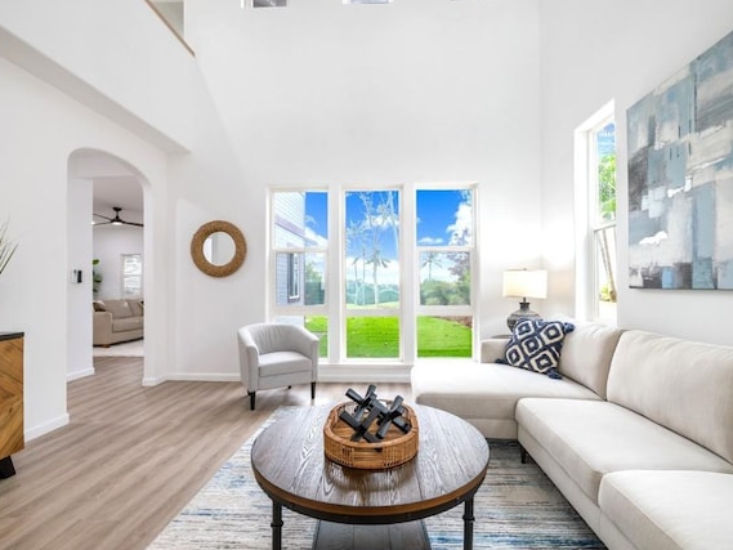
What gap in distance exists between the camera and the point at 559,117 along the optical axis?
3984 mm

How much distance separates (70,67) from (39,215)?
1093 millimetres

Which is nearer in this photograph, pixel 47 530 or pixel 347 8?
pixel 47 530

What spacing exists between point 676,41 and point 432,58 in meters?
2.61

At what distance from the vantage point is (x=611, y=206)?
328cm

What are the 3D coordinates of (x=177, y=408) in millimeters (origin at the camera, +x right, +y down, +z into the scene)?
(-1705, 1204, 3455)

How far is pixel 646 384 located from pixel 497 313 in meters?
2.40

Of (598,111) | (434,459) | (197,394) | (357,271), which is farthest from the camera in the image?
(357,271)

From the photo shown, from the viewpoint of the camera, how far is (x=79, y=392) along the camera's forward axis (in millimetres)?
3966

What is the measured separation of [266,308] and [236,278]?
19.1 inches

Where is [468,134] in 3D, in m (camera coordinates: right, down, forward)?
(1.13, -1.57, 4.49)

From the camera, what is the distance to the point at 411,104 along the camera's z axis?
14.9ft

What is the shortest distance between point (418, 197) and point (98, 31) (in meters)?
3.30

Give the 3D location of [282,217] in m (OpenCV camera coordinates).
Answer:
(-1.02, -0.69, 4.73)

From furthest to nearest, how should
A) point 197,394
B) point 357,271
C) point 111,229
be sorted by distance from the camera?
1. point 111,229
2. point 357,271
3. point 197,394

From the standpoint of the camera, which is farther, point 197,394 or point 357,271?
point 357,271

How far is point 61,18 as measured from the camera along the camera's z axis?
8.90 ft

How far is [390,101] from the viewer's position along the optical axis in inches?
179

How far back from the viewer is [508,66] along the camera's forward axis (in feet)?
14.7

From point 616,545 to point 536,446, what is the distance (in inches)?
28.4

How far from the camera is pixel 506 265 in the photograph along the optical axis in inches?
175

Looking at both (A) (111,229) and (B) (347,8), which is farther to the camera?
(A) (111,229)

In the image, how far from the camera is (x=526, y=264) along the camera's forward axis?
442cm
